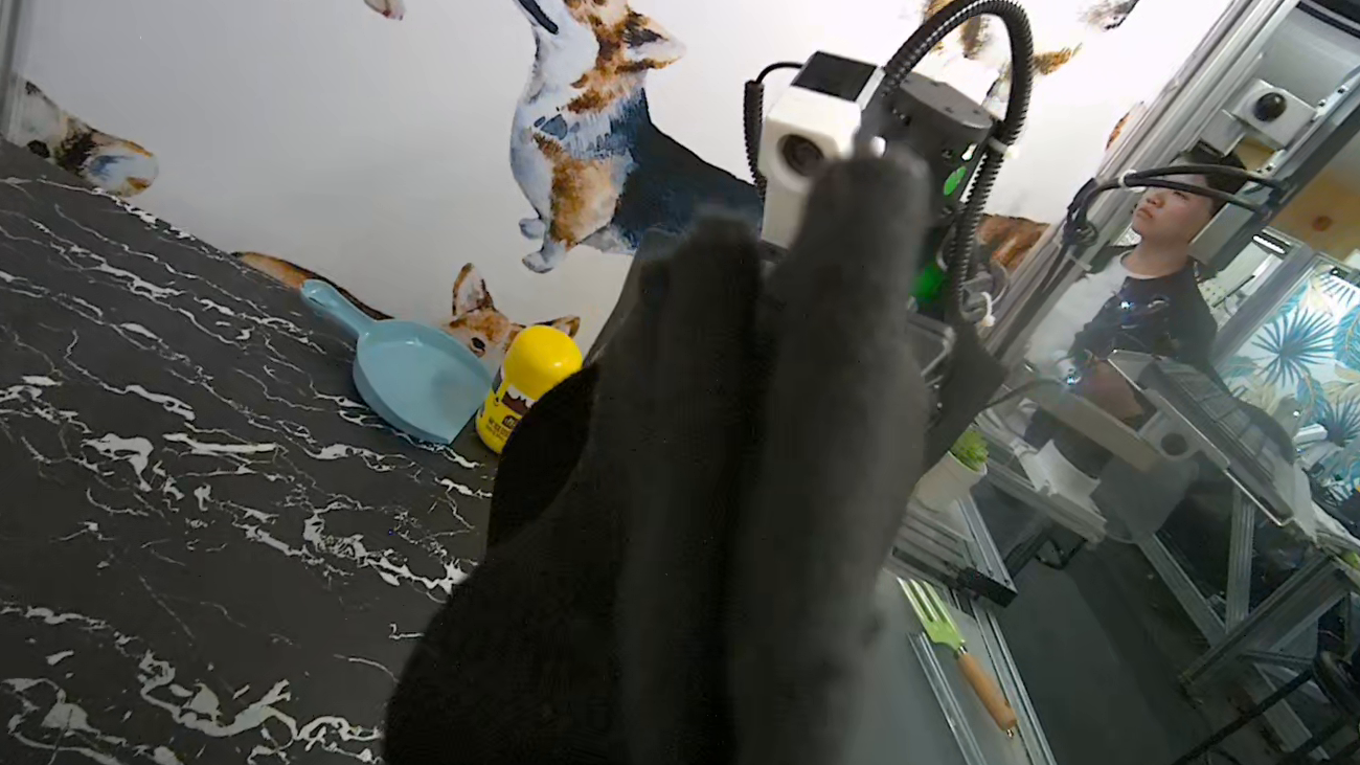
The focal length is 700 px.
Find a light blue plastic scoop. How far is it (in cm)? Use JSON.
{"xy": [423, 381], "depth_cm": 72.3}
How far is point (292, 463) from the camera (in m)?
0.570
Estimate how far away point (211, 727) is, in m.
0.405
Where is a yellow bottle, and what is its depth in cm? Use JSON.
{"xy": [542, 359], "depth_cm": 67.3}
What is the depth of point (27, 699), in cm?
37.1
